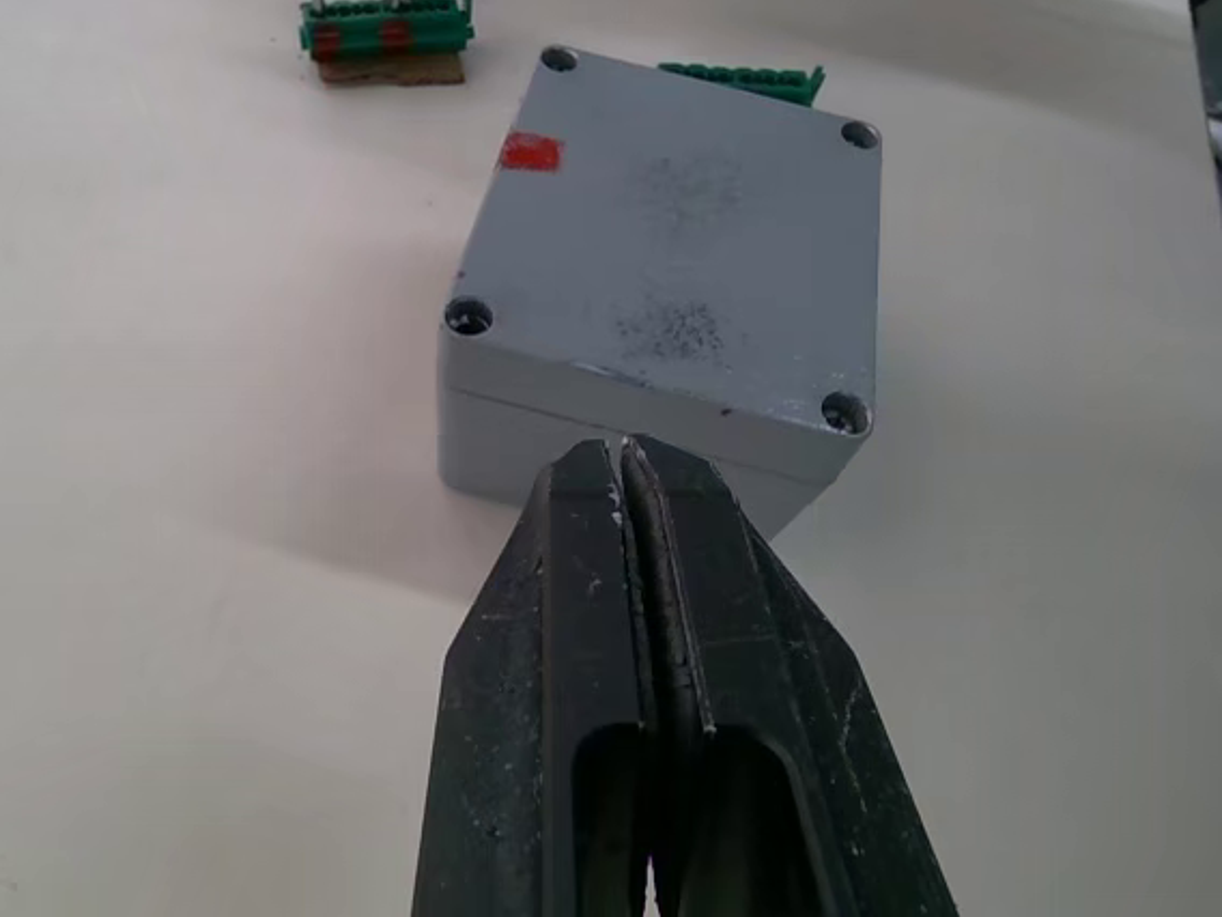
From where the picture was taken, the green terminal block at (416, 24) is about 22 cm away.
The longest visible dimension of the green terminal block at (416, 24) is 4 cm.
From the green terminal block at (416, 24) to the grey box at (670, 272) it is 13 cm.
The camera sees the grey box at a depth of 13 cm.
